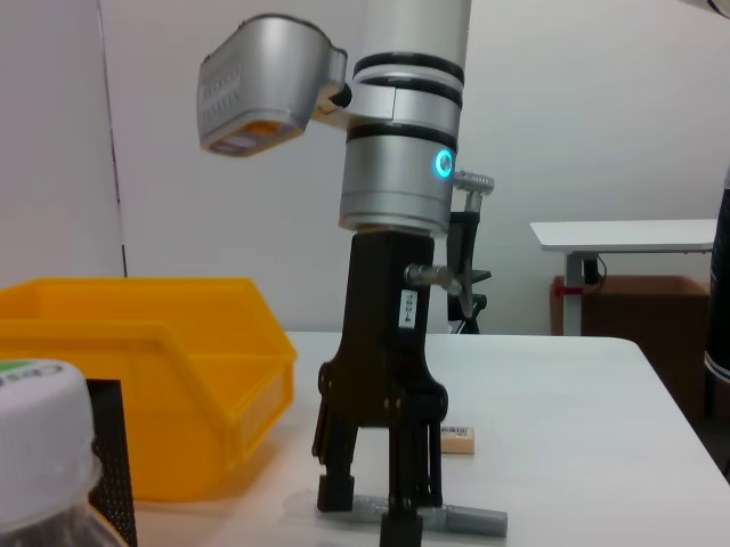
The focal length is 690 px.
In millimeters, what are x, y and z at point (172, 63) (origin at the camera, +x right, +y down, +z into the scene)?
(-217, -252, 825)

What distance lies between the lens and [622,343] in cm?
72.8

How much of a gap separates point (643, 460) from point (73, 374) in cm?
43.7

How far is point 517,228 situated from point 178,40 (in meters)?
2.088

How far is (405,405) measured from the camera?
32.8 centimetres

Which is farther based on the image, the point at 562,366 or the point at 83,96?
the point at 83,96

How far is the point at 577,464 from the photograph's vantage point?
46.9 centimetres

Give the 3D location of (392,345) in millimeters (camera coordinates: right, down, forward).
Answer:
(17, 34, 339)

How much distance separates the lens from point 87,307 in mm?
550

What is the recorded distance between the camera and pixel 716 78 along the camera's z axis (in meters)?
2.507

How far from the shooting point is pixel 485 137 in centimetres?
268.4

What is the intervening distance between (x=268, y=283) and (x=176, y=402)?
17.76 inches

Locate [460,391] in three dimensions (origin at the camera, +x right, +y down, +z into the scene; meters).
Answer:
(0.090, 0.101, 0.610)

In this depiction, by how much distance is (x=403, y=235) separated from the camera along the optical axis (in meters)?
0.338

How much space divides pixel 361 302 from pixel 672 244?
1.845 metres

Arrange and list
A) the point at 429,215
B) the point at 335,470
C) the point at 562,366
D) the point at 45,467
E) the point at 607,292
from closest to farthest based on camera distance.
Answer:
1. the point at 45,467
2. the point at 429,215
3. the point at 335,470
4. the point at 562,366
5. the point at 607,292

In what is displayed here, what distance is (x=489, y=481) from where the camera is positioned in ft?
1.473

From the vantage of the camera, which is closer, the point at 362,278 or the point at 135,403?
the point at 362,278

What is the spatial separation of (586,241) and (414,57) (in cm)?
192.7

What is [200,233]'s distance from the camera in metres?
0.858

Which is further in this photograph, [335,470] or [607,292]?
[607,292]

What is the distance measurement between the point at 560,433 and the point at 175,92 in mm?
587

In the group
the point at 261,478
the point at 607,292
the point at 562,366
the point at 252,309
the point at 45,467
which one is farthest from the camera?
the point at 607,292
